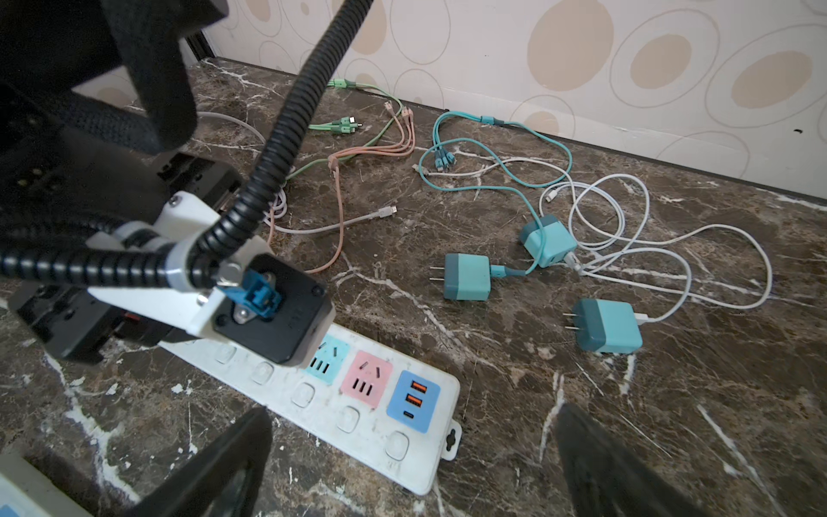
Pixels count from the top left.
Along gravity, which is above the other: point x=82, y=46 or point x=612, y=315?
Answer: point x=82, y=46
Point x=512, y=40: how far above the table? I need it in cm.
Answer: 9.3
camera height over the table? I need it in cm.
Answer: 27.9
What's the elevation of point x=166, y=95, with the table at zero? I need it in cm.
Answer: 23.6
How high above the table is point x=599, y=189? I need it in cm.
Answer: 0.0
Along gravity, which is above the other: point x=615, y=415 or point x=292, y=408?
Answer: point x=292, y=408
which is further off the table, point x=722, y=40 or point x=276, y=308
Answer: point x=276, y=308
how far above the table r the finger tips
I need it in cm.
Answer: 17.3
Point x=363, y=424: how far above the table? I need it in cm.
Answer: 3.0
